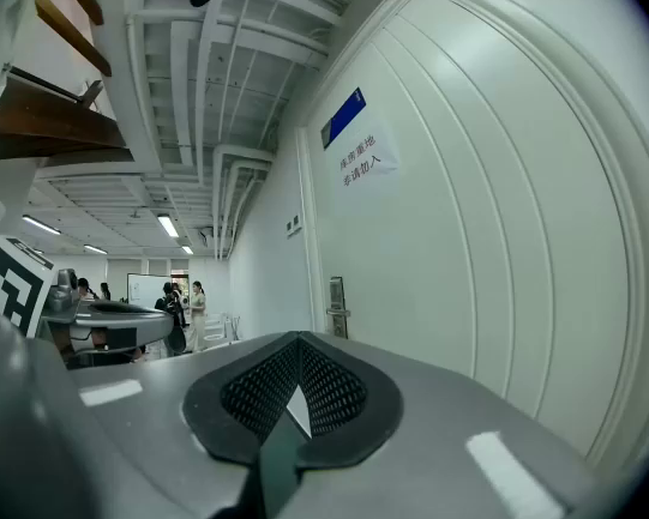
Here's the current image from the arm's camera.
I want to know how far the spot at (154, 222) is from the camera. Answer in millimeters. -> About 2221 millimeters.
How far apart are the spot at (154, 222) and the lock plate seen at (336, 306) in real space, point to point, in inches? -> Just about 131.4 inches.
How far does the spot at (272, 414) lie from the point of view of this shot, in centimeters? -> Somewhere near 7.7 centimeters.
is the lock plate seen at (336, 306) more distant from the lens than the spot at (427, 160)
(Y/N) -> Y
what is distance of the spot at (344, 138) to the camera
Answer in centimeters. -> It's 63.0 centimeters away.
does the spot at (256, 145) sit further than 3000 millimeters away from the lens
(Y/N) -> N
